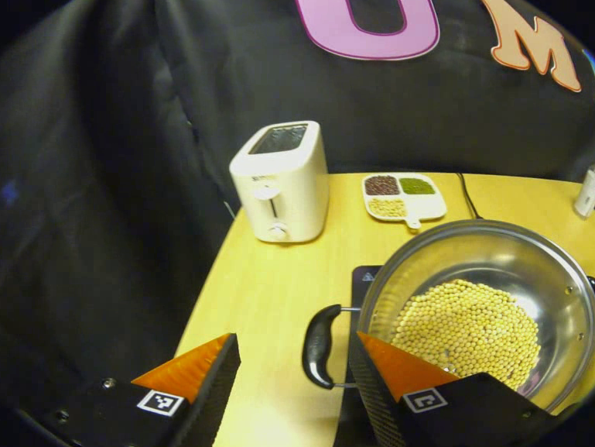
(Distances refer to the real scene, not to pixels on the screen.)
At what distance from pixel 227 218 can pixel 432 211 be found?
0.53 metres

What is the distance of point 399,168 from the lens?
1.727 feet

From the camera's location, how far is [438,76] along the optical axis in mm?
347

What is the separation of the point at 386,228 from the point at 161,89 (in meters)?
0.56

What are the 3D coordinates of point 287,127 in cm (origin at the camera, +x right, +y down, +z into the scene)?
(-1.6, -18.8, 39.7)

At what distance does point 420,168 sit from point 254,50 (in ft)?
1.53

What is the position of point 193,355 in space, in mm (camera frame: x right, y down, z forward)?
(-53, 75, 100)

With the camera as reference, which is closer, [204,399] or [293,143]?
[204,399]

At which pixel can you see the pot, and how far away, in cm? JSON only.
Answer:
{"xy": [481, 310], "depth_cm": 19.8}

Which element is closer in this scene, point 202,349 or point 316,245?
point 202,349

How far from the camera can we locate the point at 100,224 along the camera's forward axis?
32.9cm

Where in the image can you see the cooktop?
(347, 445)

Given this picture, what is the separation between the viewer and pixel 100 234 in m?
0.33

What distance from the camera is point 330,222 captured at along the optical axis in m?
0.41

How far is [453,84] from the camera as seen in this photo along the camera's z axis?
1.142 feet

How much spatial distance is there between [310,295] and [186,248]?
384 millimetres

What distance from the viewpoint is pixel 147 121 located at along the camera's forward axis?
402 millimetres

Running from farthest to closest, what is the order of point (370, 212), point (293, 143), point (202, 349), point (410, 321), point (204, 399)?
point (370, 212)
point (293, 143)
point (410, 321)
point (202, 349)
point (204, 399)

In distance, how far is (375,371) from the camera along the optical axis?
0.291 feet
